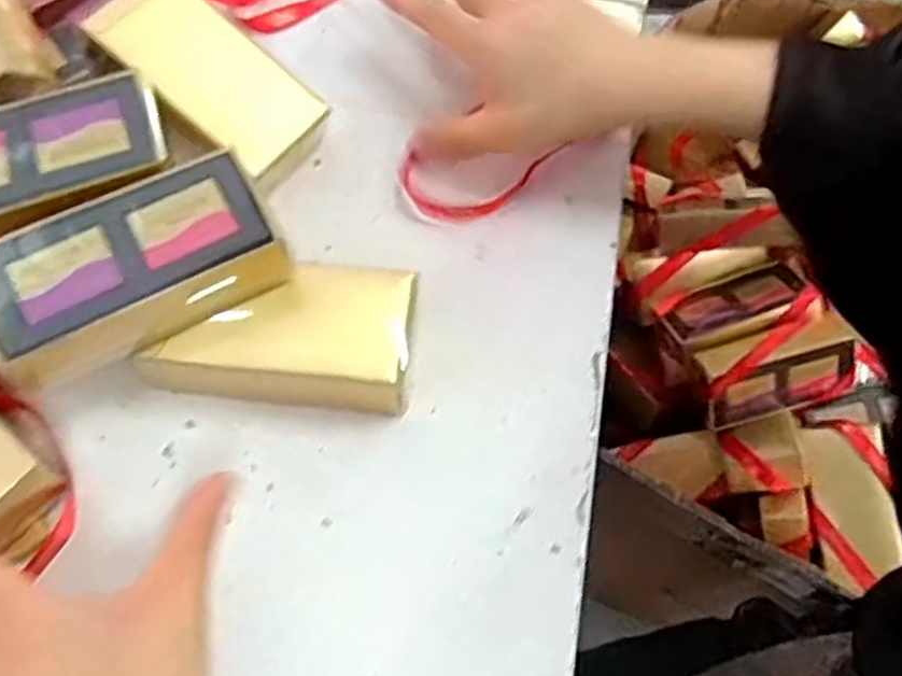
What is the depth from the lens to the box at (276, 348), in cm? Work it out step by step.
Edge pixels: (136, 358), (405, 385)
True size parallel to the image plane ≈ 12.2 cm
Size in the image = √((405 - 136)² + (385 - 358)²) = 270 px
Focal length ≈ 840 px
Distance = focal length · true size / size in the image = 840 · 12.2 / 270 = 38.0 cm
